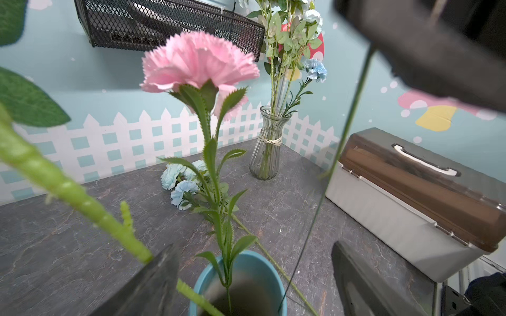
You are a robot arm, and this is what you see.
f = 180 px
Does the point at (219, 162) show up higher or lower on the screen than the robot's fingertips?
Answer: In the picture, the point at (219, 162) appears higher than the robot's fingertips.
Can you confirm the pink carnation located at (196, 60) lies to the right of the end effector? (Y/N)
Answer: N.
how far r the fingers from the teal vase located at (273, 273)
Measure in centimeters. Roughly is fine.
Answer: My estimate: 7 cm.
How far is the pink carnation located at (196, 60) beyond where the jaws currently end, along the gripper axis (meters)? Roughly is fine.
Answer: The pink carnation located at (196, 60) is 0.04 m ahead.
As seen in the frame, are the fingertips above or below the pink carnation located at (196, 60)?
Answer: The fingertips appear below the pink carnation located at (196, 60) in the frame.
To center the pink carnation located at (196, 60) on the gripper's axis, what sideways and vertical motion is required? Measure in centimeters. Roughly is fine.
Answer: In the gripper's frame, pointing the fingers straight at the pink carnation located at (196, 60) calls for a shift of 3 cm left and 9 cm up.
